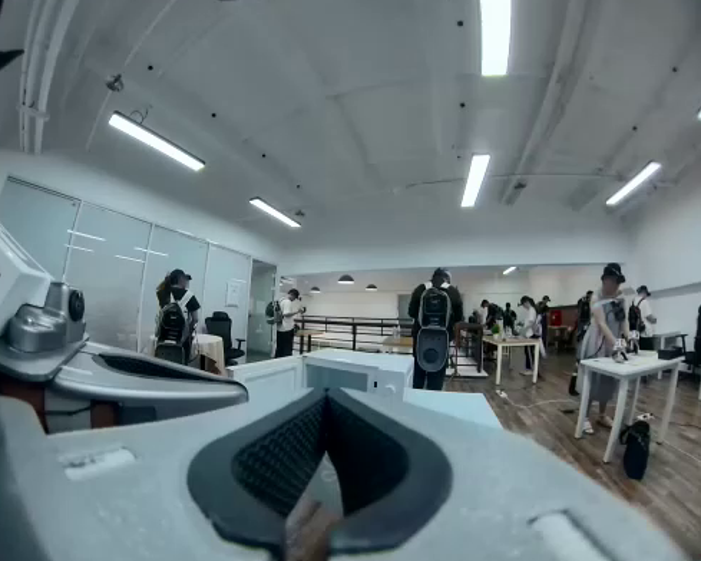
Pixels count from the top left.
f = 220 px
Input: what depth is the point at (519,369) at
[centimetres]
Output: 388.7 cm
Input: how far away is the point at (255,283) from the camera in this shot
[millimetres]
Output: 4661 mm
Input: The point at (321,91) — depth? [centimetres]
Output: 206.7 cm
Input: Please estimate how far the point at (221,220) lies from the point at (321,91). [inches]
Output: 116.0 in
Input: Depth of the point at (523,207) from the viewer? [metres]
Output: 3.707 m
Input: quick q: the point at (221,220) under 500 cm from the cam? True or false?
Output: true
